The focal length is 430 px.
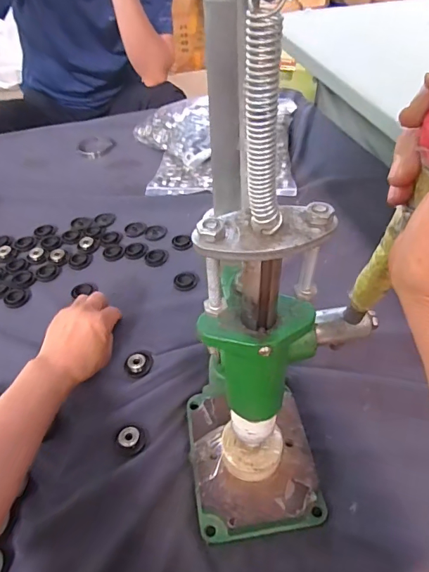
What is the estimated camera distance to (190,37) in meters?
2.400

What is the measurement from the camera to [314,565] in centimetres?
37.6

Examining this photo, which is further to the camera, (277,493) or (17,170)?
(17,170)

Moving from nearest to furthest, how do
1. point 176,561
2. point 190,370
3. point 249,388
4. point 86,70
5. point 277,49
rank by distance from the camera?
1. point 277,49
2. point 249,388
3. point 176,561
4. point 190,370
5. point 86,70

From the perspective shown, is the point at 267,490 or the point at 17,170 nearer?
the point at 267,490

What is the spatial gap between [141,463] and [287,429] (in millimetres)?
154

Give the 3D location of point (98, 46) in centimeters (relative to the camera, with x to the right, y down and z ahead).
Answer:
(-30.8, -63.8, 114.3)

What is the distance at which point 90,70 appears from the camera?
118.1cm

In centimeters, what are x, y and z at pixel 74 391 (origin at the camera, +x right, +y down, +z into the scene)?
(-16.4, 12.3, 50.2)

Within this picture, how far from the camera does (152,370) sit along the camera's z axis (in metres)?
0.515

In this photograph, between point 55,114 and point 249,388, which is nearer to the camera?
point 249,388

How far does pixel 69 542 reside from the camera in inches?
15.30

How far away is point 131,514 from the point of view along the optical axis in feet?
1.327

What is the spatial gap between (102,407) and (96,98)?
3.411 feet

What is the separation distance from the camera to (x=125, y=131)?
0.916 metres

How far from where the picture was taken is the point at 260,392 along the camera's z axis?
311 mm

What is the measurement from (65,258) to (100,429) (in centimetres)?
29.5

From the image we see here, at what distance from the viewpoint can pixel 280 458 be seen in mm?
411

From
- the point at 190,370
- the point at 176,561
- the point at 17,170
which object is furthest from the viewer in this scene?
the point at 17,170

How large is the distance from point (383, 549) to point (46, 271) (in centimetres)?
54.3

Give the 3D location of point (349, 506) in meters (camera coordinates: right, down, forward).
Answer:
(0.127, 0.208, 0.405)

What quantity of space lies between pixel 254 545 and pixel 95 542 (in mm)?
143

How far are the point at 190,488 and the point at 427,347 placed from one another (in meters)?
0.299
